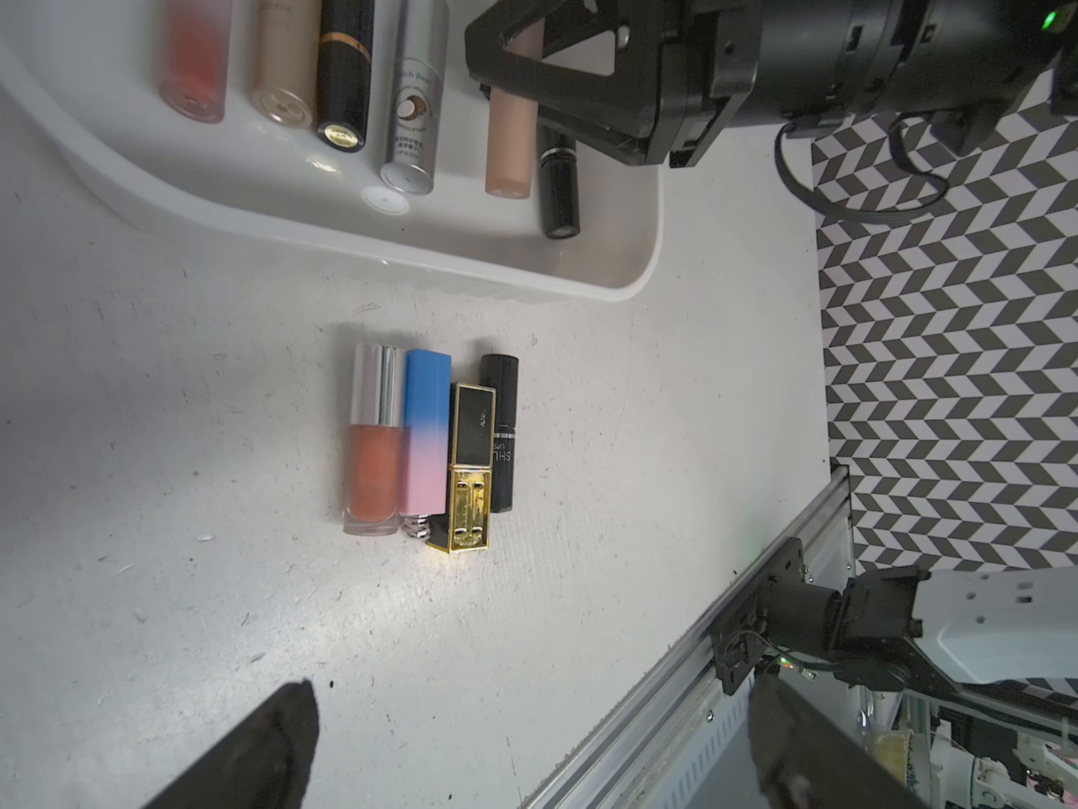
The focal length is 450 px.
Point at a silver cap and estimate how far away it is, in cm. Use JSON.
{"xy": [378, 361], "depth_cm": 19.8}
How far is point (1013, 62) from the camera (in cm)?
15.9
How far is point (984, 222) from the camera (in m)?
0.498
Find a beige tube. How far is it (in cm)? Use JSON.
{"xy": [275, 69], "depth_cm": 17.1}
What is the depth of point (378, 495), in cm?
19.6
